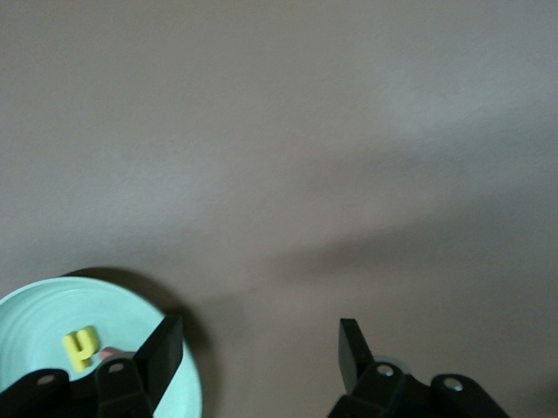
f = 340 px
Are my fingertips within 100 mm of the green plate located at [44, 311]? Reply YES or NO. NO
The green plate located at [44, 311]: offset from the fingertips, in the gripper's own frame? left by 193 mm, then down by 33 mm, then forward by 119 mm
